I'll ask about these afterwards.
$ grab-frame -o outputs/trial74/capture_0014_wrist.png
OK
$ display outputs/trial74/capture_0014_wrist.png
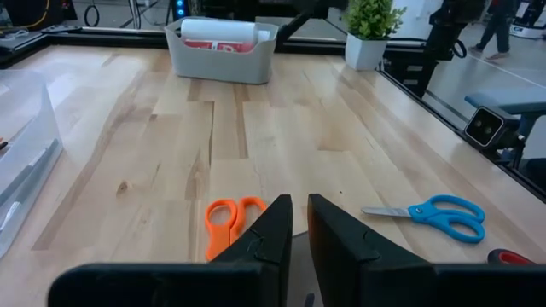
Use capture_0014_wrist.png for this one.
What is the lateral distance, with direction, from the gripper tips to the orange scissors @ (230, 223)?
4.9 cm to the left
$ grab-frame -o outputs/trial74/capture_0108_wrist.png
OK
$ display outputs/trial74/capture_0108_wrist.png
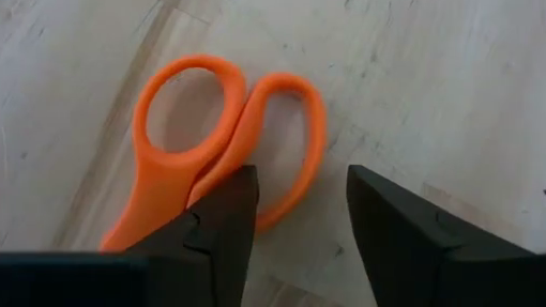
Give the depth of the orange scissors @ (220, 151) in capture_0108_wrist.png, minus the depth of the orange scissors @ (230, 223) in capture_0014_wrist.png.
-14.0 cm
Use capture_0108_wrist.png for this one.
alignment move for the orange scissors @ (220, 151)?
2.4 cm to the left / 1.3 cm up
